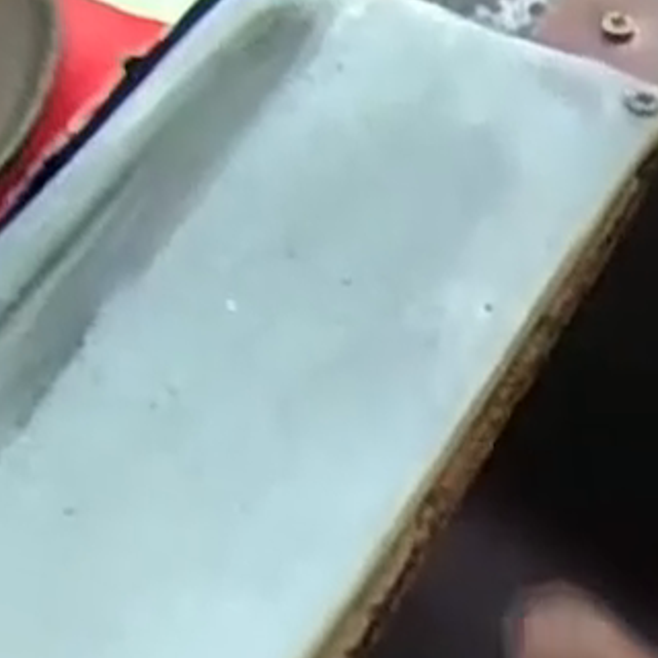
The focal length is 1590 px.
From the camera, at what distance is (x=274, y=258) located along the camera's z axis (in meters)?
0.293

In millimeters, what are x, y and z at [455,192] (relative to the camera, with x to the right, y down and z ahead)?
(24, -26, 303)

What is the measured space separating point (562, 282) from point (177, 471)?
0.263ft

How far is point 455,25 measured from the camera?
0.326m

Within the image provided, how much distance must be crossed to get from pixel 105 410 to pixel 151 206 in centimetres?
4.4

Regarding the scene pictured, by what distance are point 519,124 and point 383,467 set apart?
0.260 feet

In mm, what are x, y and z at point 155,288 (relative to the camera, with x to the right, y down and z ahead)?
(-31, -7, 288)

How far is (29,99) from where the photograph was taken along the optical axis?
30.3 cm

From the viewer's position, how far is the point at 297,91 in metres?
0.316

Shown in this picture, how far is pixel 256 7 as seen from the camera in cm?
32.6

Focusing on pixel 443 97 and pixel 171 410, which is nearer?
pixel 171 410

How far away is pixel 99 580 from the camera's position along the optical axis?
0.258 meters

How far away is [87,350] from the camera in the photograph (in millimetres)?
282

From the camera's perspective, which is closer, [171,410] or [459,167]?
[171,410]

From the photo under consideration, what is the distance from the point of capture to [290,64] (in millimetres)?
320

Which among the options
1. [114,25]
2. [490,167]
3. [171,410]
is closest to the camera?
[171,410]

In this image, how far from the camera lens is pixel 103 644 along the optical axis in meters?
0.253

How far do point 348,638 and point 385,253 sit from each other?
7.2cm

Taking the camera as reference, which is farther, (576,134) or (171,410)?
(576,134)

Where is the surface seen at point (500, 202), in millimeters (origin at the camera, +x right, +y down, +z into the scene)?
(33, -24, 301)

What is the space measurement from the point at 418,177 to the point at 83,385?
0.252 ft

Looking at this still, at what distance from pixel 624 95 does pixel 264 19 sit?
0.247 feet

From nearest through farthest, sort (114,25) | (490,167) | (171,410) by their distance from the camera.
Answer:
(171,410) < (490,167) < (114,25)
